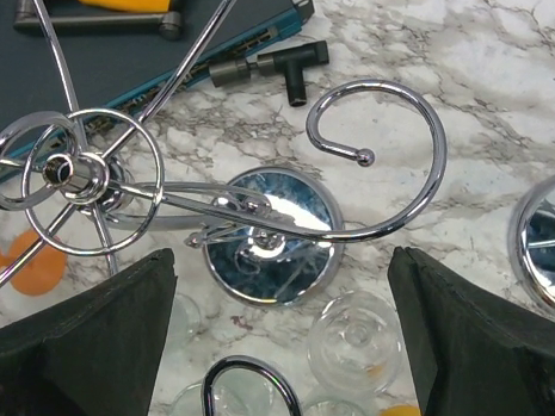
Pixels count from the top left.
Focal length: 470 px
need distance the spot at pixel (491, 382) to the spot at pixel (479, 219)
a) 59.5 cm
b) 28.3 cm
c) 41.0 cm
c) 41.0 cm
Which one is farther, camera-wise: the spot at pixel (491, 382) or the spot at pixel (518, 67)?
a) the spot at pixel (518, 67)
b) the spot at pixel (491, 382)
a) the spot at pixel (518, 67)
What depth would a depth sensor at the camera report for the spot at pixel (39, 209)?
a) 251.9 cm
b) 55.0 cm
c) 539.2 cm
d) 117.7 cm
b) 55.0 cm
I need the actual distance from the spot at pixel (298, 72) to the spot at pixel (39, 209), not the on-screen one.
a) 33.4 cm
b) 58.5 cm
a) 33.4 cm
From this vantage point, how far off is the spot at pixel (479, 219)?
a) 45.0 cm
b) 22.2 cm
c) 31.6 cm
a) 45.0 cm
